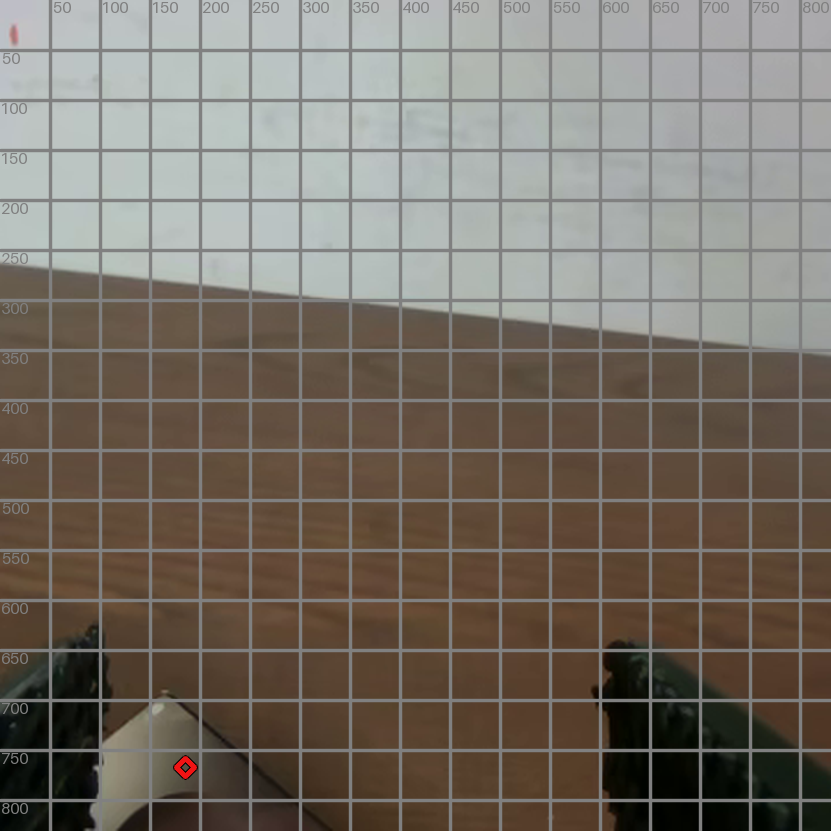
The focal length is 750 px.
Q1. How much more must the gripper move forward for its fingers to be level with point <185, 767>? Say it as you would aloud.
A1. ninety-nine millimetres

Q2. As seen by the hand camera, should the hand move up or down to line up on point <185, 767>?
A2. down

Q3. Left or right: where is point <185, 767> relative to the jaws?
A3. left

